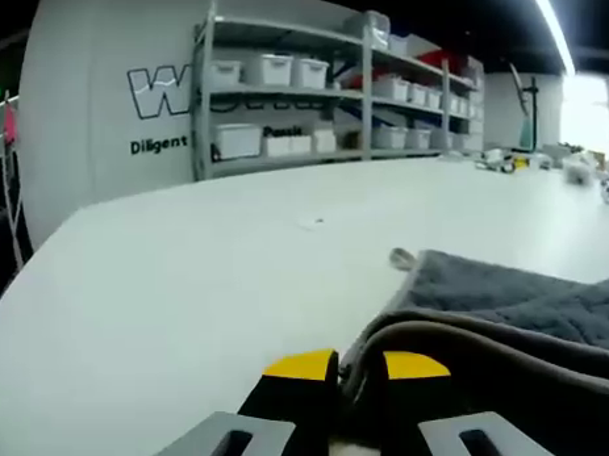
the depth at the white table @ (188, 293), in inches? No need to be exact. Looks like 9 in.
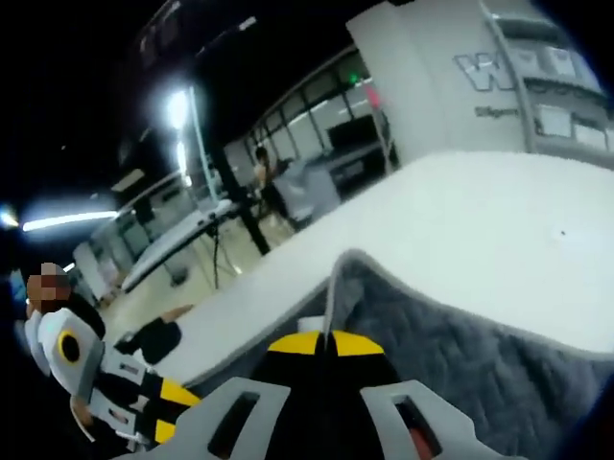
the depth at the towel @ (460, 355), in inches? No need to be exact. Looks like 4 in.
